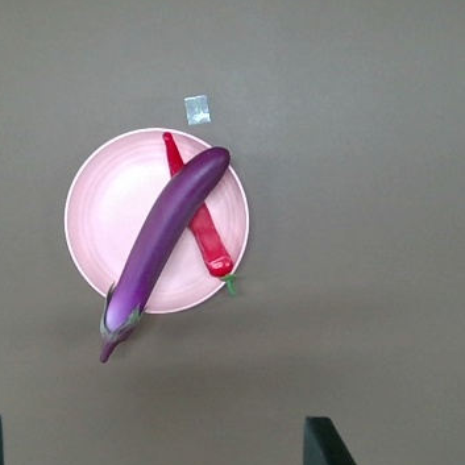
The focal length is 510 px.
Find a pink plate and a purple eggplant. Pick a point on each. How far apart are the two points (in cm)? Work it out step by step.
Pink plate: at (113, 190), depth ~ 56.3 cm
Purple eggplant: at (190, 186), depth ~ 51.2 cm
Difference in the image plane ~ 8.4 cm
Depth difference = 56.3 - 51.2 = 5.1 cm
Distance = sqrt(difference in the image plane**2 + depth difference**2) = sqrt(8.4**2 + 5.1**2) = 9.8 cm
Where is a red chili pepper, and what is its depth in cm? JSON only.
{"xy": [214, 252], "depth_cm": 53.0}
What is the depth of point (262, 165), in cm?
55.9
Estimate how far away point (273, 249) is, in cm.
56.4
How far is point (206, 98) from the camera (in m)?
0.56
